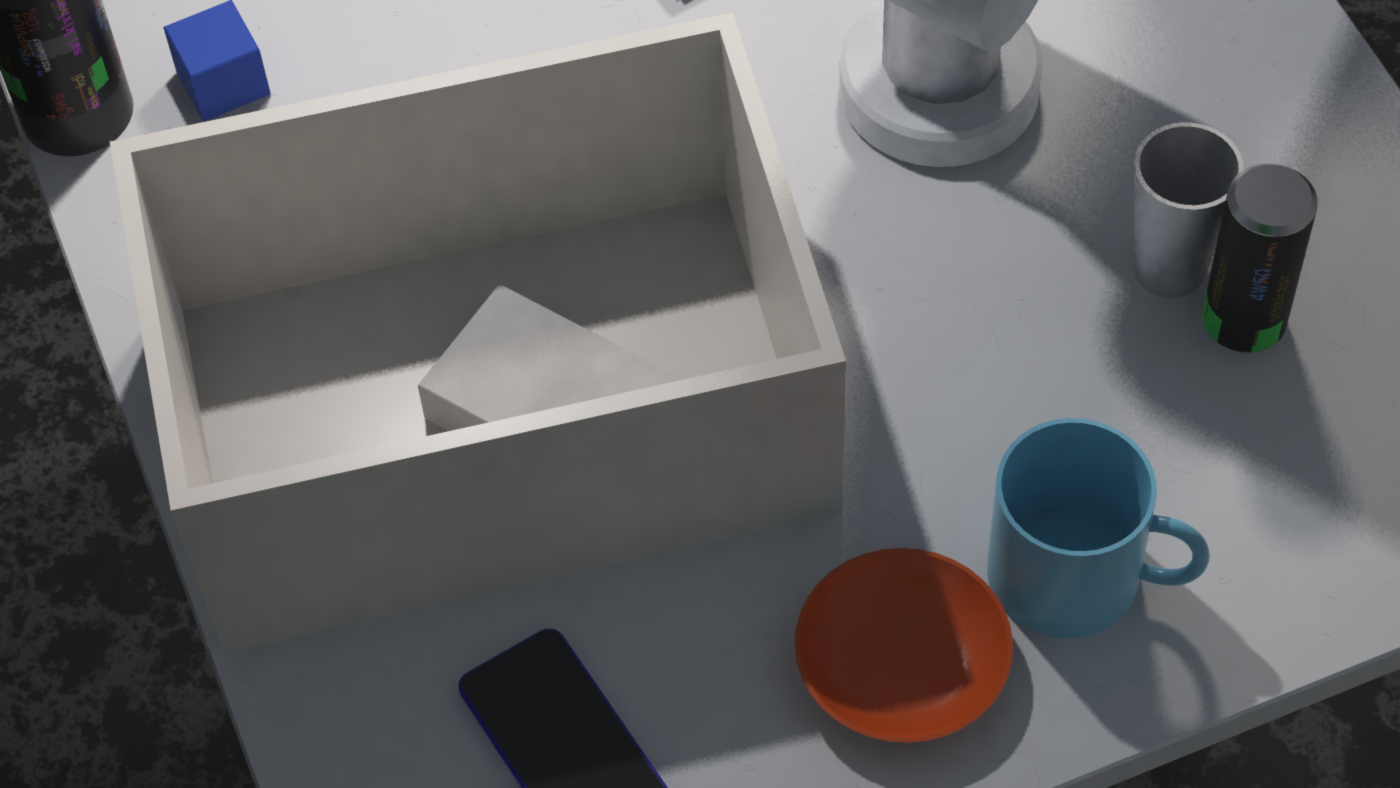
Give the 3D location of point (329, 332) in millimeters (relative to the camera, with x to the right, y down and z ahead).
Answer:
(-235, -39, 1816)

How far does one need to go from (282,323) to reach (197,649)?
97.6 centimetres

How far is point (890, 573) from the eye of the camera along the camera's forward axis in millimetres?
1698

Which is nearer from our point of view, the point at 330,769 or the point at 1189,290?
the point at 330,769

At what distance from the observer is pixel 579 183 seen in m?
1.818

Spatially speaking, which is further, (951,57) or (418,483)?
(951,57)

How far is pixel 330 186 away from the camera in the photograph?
1.760m

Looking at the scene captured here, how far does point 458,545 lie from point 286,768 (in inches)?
6.42

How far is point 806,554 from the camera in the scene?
1723 millimetres

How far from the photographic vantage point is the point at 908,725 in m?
1.651

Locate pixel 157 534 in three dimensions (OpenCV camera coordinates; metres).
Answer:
(-0.530, 0.137, 2.798)

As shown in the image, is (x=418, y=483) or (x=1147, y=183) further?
(x=1147, y=183)

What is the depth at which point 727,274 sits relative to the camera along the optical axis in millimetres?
1831

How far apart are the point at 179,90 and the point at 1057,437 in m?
0.660

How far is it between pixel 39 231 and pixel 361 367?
51.12 inches

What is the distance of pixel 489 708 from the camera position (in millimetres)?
1665

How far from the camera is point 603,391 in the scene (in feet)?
5.708

